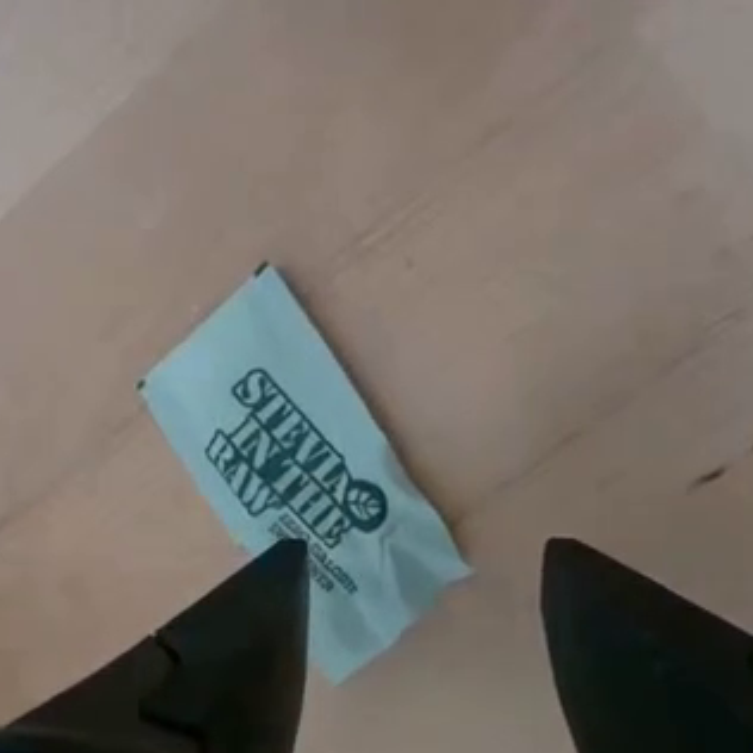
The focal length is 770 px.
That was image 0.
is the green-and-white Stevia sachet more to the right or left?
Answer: Left
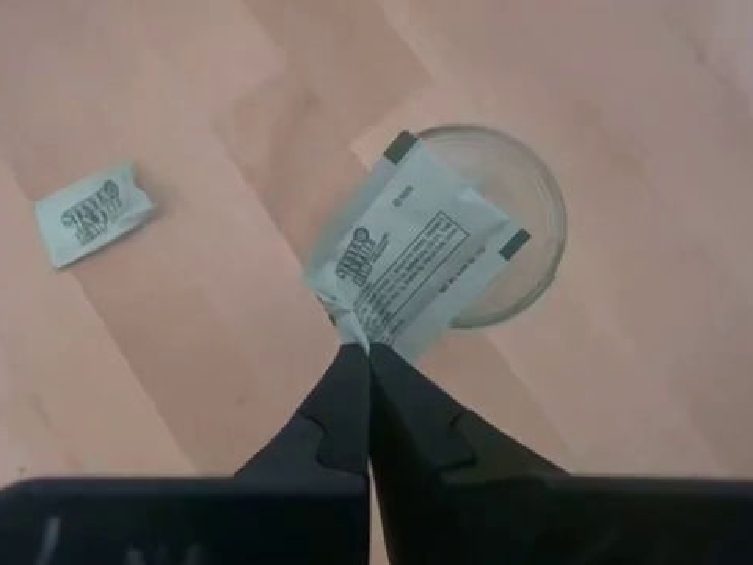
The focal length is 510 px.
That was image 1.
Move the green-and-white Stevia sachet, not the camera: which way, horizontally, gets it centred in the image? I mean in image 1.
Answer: Right
